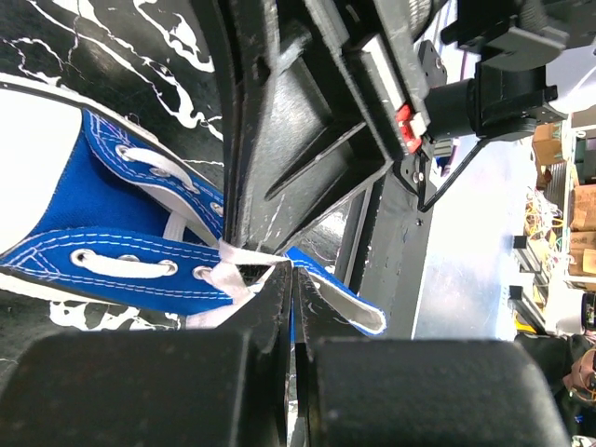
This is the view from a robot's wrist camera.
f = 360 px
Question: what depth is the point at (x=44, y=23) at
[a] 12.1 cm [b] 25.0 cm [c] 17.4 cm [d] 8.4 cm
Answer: c

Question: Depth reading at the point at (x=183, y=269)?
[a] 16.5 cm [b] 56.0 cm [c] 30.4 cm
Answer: a

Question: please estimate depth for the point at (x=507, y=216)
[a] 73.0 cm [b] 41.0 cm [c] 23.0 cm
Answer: a

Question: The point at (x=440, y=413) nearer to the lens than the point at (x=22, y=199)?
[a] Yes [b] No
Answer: a

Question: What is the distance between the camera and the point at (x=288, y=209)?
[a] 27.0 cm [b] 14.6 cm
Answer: b

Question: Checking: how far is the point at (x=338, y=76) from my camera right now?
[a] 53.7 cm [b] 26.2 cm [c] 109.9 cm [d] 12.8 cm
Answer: d

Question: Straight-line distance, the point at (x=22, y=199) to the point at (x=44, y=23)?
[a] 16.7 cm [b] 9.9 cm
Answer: b

